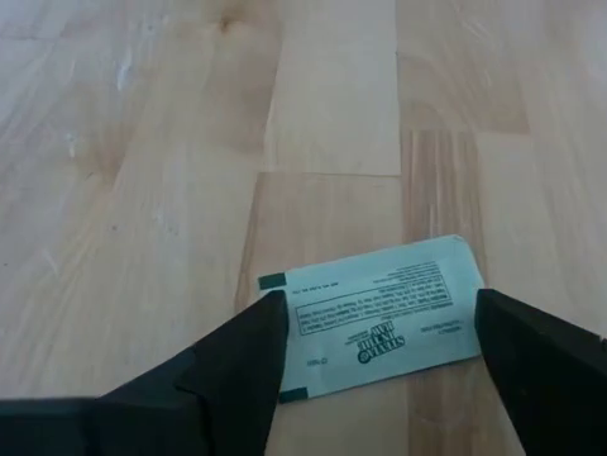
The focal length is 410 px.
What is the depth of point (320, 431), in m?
0.085
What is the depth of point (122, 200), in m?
0.109
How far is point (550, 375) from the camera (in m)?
0.074
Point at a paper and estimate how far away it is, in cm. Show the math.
Position in the image: (381, 304)
Edges: (289, 336), (474, 296)
Apparent span = sqrt((474 - 289)^2 + (336 - 296)^2) = 189 px
Real span ≈ 4.5 cm
Distance = focal length * real span / apparent span = 410 * 4.5 / 189 = 9.8 cm
